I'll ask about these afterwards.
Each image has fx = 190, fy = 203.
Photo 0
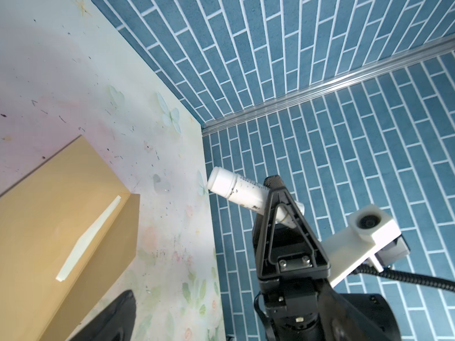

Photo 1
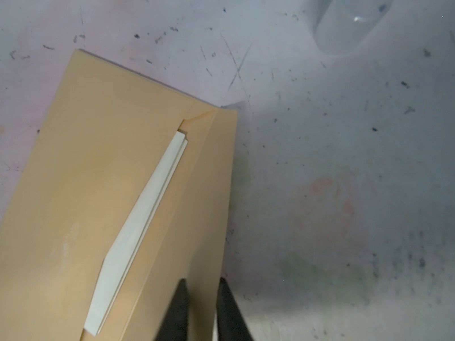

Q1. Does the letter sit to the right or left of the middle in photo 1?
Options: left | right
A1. left

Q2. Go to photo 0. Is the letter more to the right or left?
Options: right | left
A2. left

